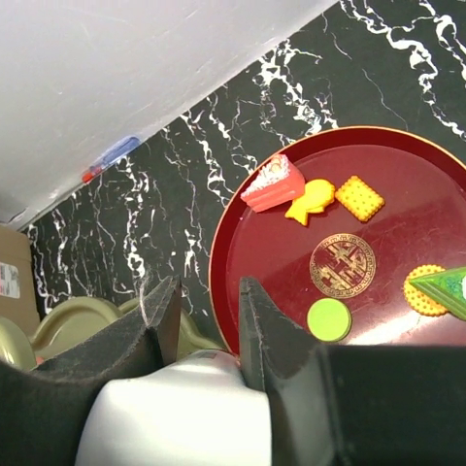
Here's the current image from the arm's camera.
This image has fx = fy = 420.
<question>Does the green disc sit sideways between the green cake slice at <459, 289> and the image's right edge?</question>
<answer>No.</answer>
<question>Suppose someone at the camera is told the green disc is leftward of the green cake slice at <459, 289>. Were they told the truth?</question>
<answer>Yes.</answer>
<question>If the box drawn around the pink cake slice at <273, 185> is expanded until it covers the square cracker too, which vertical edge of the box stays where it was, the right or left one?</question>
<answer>Left.</answer>
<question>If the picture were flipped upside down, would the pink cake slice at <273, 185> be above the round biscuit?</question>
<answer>No.</answer>
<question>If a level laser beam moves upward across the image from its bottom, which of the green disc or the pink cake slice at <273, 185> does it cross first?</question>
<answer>The green disc.</answer>
